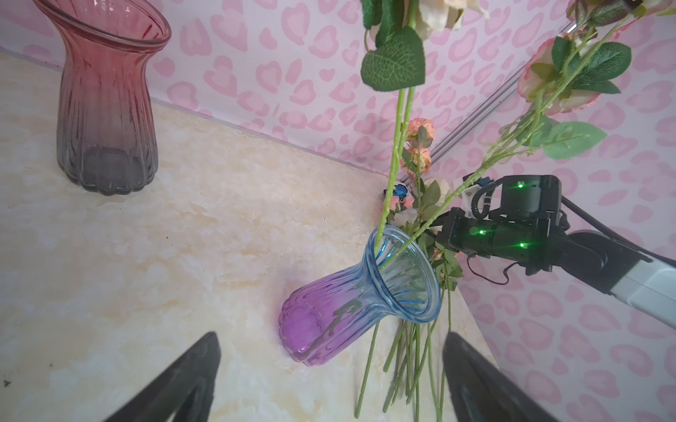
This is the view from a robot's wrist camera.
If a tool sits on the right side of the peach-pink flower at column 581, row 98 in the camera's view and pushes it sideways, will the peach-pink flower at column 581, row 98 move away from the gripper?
no
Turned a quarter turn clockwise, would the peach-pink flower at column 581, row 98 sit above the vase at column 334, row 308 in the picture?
no
